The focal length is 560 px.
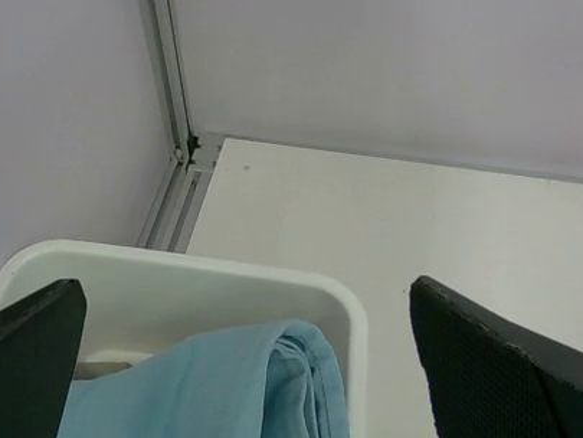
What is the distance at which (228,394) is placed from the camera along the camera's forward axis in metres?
0.317

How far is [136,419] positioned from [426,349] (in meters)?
0.253

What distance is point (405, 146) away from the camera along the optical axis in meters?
0.726

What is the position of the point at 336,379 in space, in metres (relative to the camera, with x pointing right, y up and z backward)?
(0.027, -0.100, -0.353)

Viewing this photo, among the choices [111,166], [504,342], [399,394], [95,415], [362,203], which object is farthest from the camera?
[362,203]

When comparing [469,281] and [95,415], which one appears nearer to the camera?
[95,415]

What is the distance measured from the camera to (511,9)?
57.0cm

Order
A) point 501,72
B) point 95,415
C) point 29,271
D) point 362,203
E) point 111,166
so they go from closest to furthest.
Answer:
point 95,415 < point 29,271 < point 111,166 < point 501,72 < point 362,203

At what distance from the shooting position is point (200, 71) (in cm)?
68.3

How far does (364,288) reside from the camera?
1.987 ft

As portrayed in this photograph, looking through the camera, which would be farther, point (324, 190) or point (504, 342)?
point (324, 190)

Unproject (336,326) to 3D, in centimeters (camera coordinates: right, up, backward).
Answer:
(3.1, -7.7, -41.1)

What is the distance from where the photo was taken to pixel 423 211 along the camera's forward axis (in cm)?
67.4

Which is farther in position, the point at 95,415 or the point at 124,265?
the point at 124,265

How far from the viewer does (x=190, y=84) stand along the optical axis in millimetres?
699

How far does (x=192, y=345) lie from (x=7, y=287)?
161 mm

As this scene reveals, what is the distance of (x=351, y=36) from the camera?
2.029 ft

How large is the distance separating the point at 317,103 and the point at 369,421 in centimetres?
37.2

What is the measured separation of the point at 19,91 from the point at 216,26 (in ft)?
0.936

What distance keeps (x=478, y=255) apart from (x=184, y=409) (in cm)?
41.4

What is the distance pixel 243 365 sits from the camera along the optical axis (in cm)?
32.5

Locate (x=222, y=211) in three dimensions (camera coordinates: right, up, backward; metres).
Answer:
(-0.083, 0.009, -0.669)

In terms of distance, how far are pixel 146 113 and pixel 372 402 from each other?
0.402m
